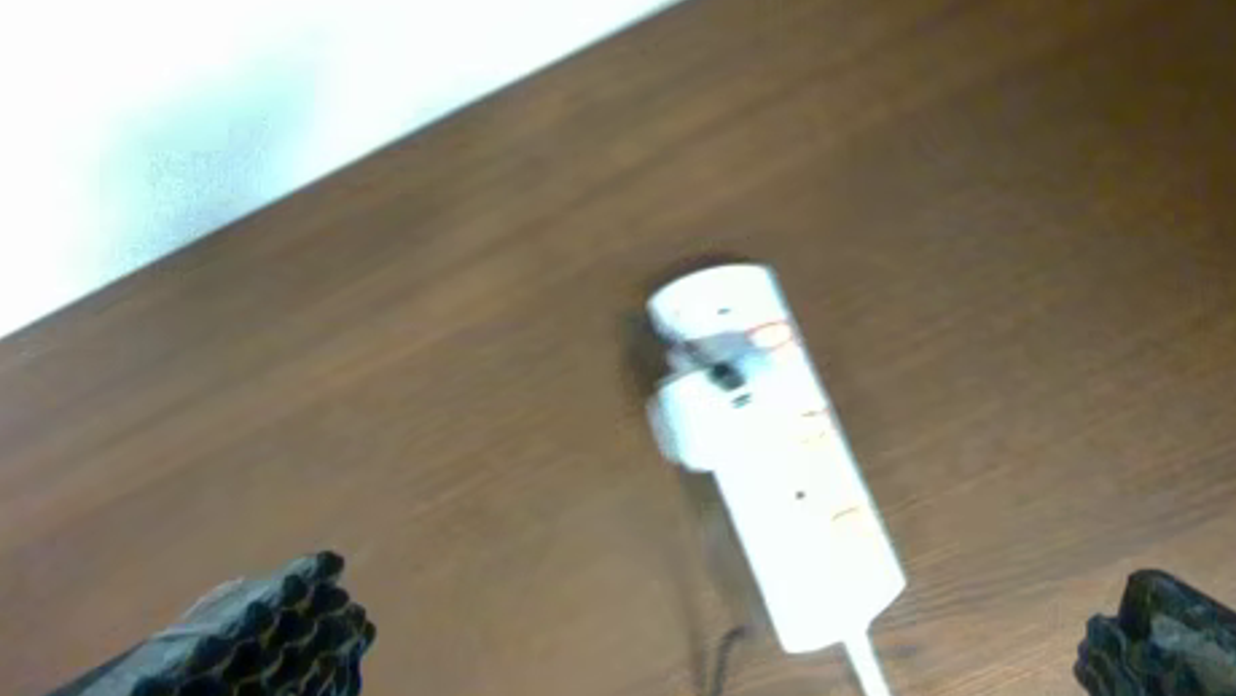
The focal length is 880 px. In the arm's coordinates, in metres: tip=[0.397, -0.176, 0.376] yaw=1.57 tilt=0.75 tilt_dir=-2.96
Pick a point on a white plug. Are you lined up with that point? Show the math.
White plug: at (740, 412)
Going straight down, the gripper lands at: (863, 576)
Offset right in the picture ~ -0.056 m
Offset up in the picture ~ 0.078 m
Picture right, in the arm's axes = (cos(yaw), sin(yaw)) = (cos(1.57), sin(1.57)) = (0.001, 1.000)
Picture up, in the arm's axes = (-sin(yaw), cos(yaw)) = (-1.000, 0.001)
Move = offset right * picture right + offset up * picture up = -0.056 * (0.001, 1.000) + 0.078 * (-1.000, 0.001) = (-0.078, -0.056) m
New position = tip + move = (0.397, -0.176) + (-0.078, -0.056) = (0.319, -0.232) m
Length of the move = sqrt((-0.078)**2 + (-0.056)**2) = 0.096 m
Lined up (within 0.02 m)? 0.096 >= 0.02, so no
